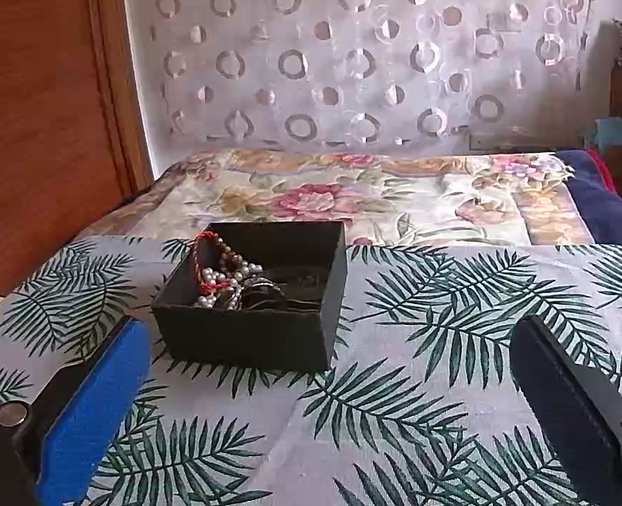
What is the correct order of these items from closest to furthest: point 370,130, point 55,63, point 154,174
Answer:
point 55,63
point 370,130
point 154,174

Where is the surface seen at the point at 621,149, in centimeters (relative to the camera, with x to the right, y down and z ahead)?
(124.7, -37.7, 143.3)

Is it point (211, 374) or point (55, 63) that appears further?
point (55, 63)

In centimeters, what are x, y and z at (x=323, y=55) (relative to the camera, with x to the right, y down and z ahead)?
(5.5, -93.2, 196.1)

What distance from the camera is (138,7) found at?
1.975 metres

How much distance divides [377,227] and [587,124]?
153.2cm

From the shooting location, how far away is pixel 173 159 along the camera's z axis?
94.09 inches

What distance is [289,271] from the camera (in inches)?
15.75

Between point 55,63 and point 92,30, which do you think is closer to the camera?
point 55,63

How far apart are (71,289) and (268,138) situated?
1902mm

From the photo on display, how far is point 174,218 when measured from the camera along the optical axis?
114.2 cm

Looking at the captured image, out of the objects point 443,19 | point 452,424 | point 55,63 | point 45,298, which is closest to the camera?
point 452,424

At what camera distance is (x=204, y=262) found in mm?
395

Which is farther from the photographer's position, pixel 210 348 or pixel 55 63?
pixel 55 63

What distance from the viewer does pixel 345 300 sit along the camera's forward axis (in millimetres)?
384

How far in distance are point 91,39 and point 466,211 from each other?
121.8 centimetres

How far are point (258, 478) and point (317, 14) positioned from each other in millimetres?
2044

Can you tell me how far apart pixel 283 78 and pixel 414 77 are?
637mm

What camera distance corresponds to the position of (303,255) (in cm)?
39.9

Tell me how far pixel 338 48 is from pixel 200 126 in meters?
0.848

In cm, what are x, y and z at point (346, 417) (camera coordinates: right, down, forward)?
(2.2, 10.8, 27.7)

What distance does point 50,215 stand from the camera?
1.083m

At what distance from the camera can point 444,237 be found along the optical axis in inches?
39.16
